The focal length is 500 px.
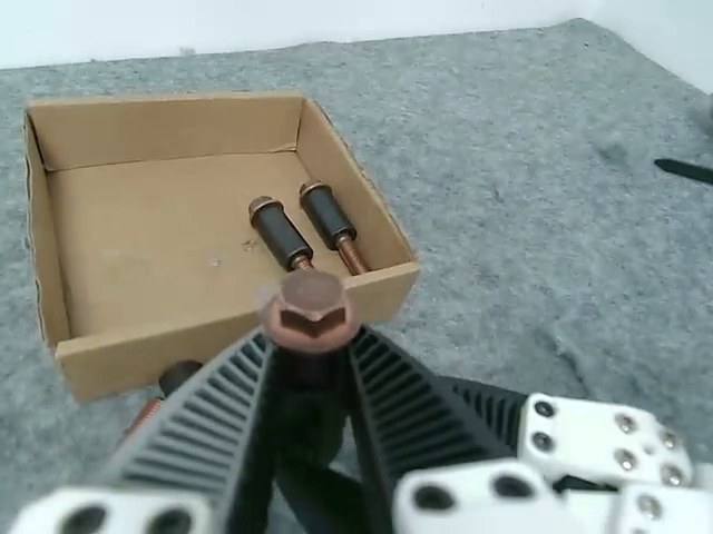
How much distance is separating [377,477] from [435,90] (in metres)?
0.404

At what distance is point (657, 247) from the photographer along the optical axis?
340mm

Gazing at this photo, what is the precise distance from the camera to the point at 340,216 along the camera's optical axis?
0.277m

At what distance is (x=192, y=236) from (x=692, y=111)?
0.509 m

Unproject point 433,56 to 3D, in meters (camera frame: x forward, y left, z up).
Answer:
(0.480, -0.074, 0.203)

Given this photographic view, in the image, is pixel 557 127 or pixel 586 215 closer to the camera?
pixel 586 215

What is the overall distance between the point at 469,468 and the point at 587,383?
8.00 inches

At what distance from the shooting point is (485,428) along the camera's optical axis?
0.288ft

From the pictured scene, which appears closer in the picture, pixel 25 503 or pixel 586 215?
pixel 25 503

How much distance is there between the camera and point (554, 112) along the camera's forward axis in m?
0.445

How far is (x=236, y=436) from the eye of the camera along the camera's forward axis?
0.087 m

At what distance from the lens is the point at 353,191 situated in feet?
0.919

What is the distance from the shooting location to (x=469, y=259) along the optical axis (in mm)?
298

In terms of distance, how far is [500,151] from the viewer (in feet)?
1.268

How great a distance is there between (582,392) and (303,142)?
216 mm

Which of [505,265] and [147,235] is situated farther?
[505,265]

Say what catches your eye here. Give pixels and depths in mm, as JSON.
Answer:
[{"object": "box", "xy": [168, 127], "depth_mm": 286}]

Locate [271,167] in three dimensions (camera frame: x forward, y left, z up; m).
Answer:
(0.319, 0.054, 0.065)
